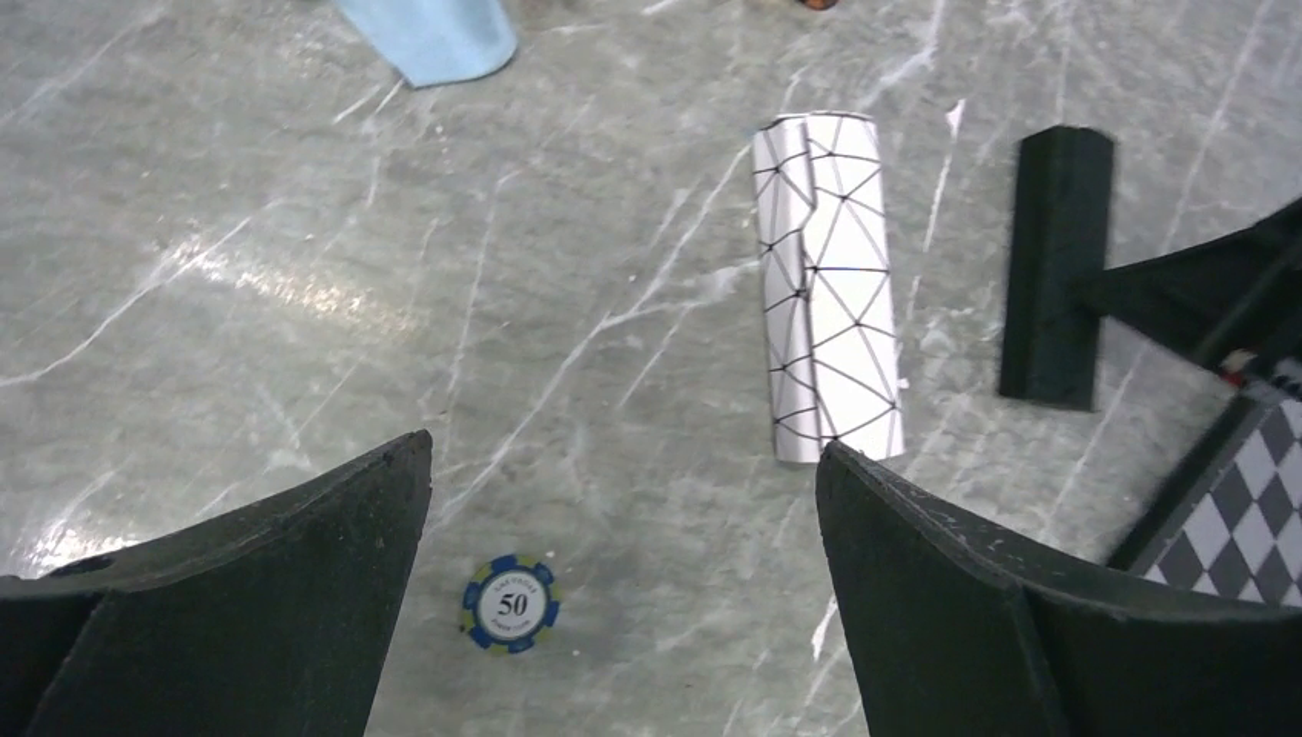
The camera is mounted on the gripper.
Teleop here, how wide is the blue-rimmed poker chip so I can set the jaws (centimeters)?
4.0
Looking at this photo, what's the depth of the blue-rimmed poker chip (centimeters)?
27.1
